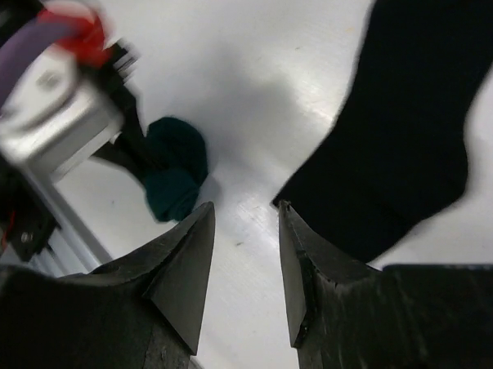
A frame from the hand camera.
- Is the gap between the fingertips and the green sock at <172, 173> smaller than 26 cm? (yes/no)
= Yes.
